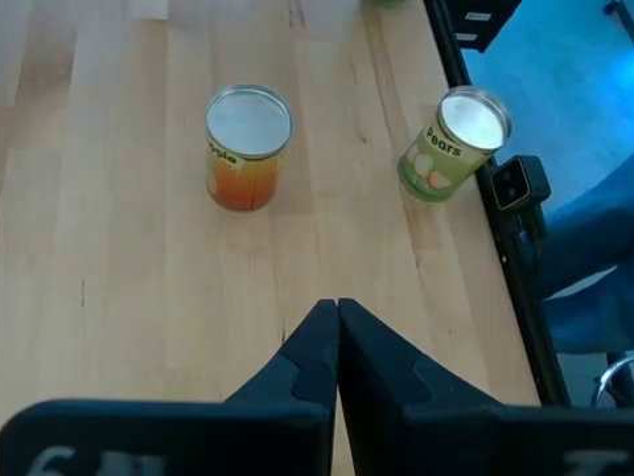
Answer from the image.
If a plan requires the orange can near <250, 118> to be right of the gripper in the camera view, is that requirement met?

no

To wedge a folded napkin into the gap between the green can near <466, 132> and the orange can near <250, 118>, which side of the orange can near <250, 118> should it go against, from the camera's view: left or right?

right

